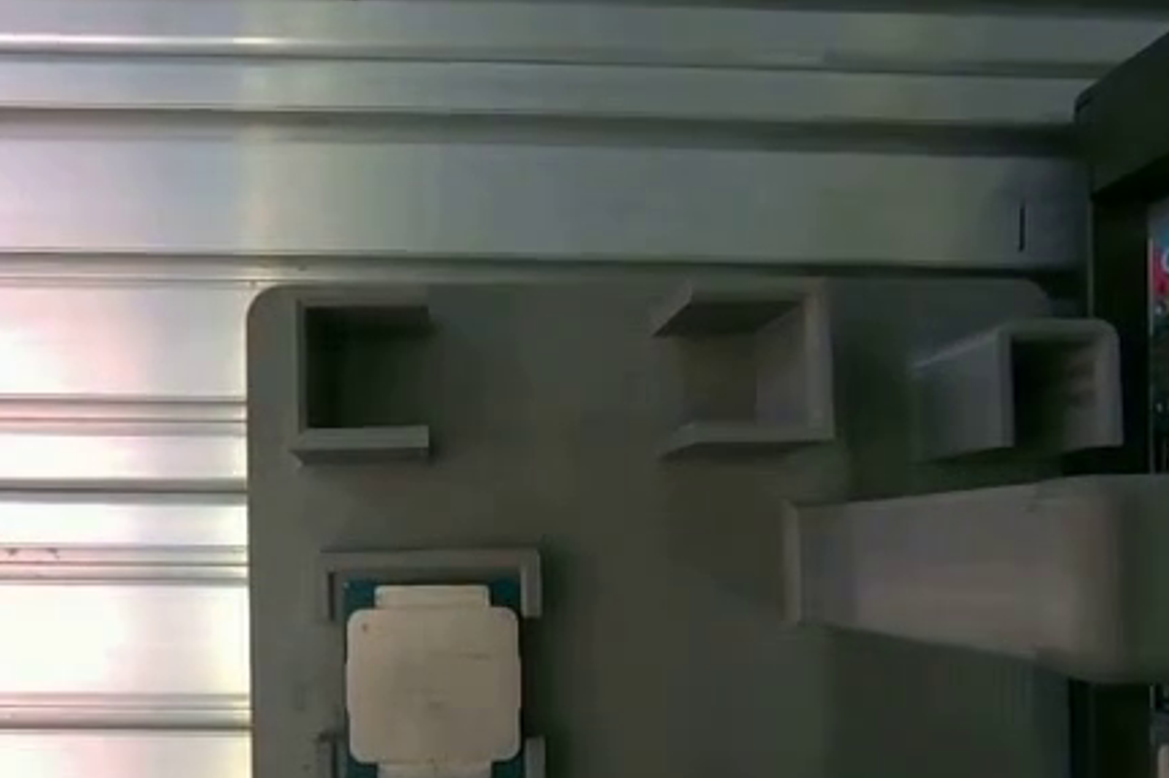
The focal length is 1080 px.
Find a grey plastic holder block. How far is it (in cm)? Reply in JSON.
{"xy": [1097, 578], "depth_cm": 14.7}
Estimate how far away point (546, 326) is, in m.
0.28
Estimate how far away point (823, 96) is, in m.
0.29
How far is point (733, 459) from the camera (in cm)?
28.4
